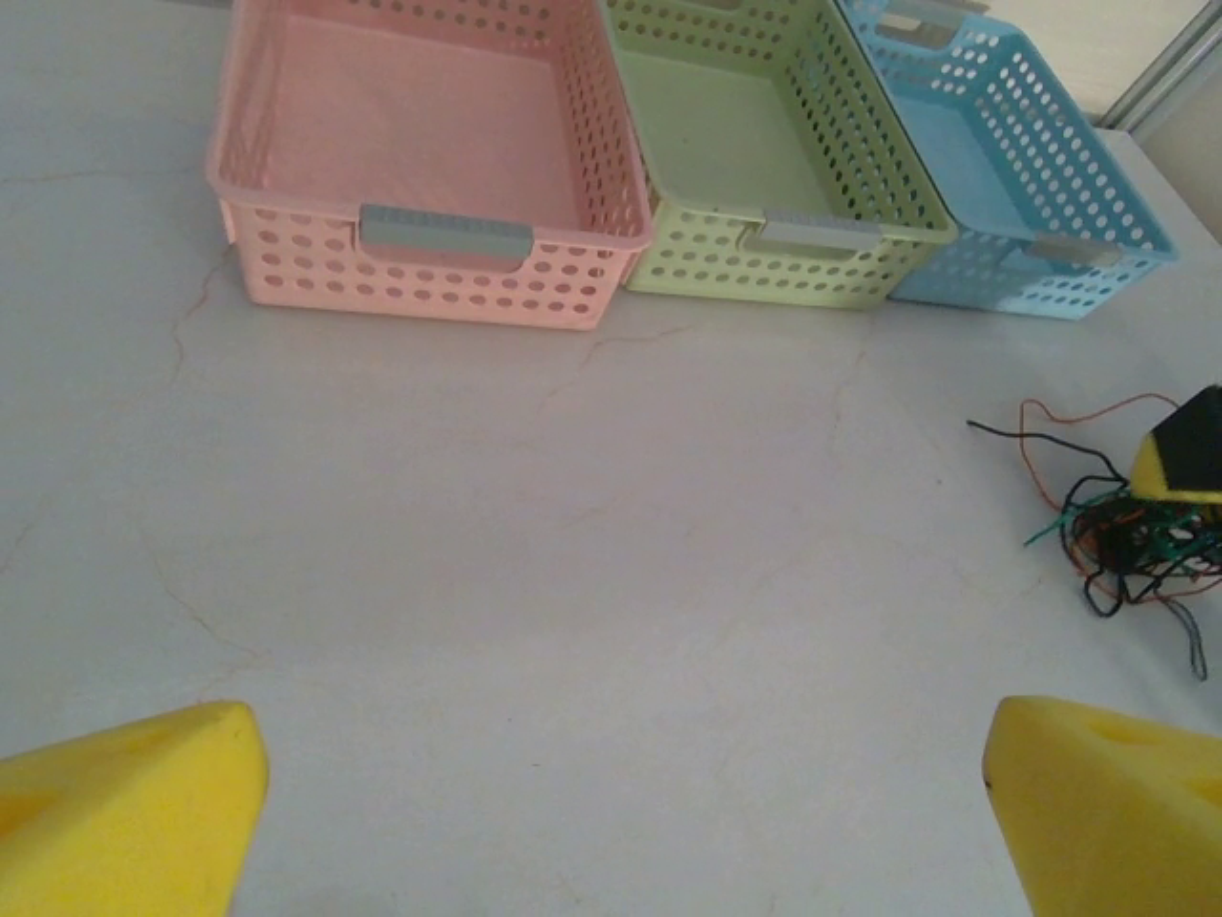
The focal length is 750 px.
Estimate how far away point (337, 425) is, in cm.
37.1
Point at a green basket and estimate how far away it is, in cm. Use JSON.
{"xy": [795, 195], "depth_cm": 57.4}
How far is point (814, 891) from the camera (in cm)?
32.1
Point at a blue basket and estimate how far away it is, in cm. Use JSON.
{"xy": [1062, 247], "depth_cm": 49.8}
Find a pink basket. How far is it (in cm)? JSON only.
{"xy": [430, 161], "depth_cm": 47.9}
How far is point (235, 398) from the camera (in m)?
0.363
